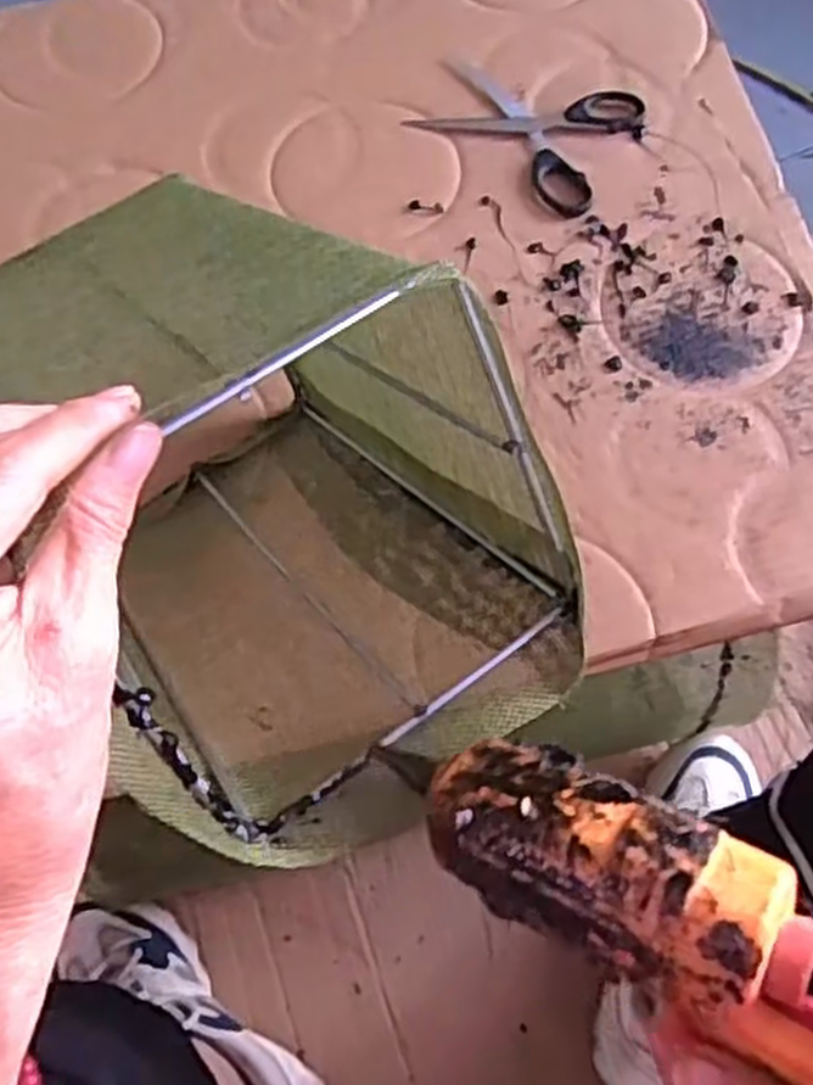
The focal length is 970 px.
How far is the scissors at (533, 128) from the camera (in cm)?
62.4
